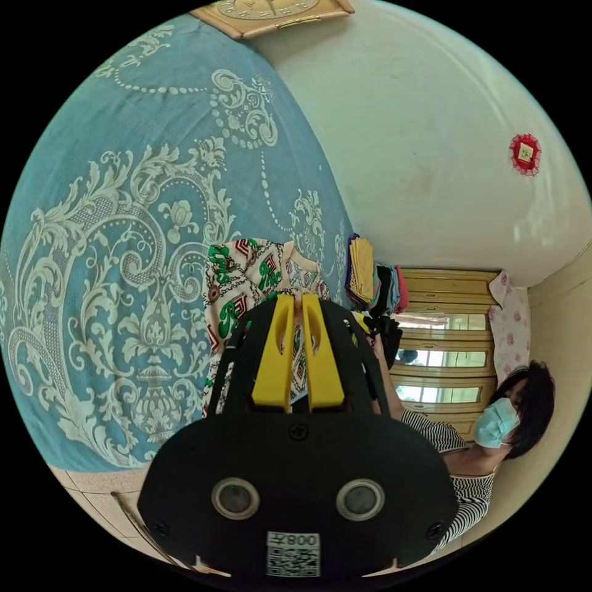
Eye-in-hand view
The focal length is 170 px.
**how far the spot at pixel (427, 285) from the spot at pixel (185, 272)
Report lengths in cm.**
My estimate is 259.2 cm.

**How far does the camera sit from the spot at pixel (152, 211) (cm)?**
Depth: 18.8 cm.

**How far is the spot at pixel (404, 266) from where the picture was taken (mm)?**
About 2131 mm.

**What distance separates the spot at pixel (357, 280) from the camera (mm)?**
That's 1297 mm.

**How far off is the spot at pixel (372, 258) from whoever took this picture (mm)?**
Approximately 1552 mm.

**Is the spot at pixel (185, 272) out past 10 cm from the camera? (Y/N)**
Y

